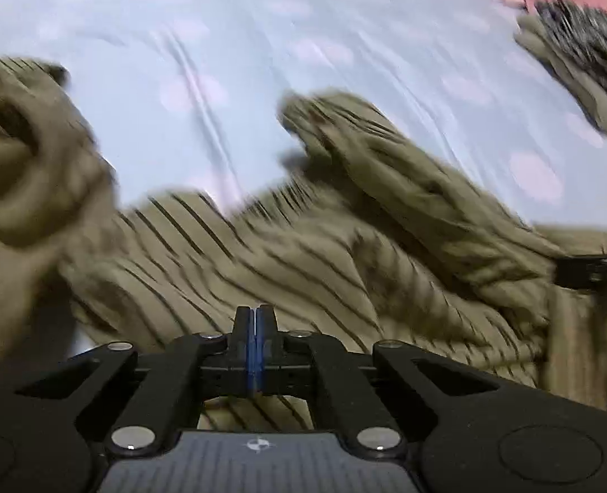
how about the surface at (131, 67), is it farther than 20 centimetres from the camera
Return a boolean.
true

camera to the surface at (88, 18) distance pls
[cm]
about 45.9 centimetres

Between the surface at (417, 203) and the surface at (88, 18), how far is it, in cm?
about 51.0 centimetres

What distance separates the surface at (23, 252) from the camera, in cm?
about 22.7 centimetres

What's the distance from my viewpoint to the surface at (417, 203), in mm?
about 248 millimetres

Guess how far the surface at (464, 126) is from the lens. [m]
about 0.393 metres

